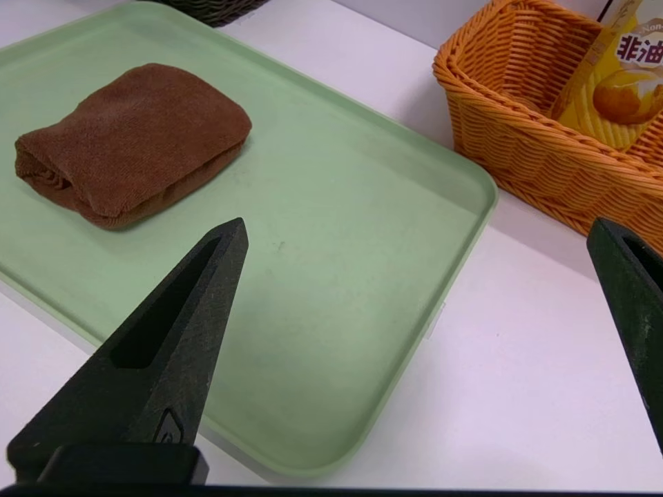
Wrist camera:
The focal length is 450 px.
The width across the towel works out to 8cm.
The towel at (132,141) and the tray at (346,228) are 14cm apart.
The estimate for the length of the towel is 13cm.
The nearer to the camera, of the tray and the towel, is the towel.
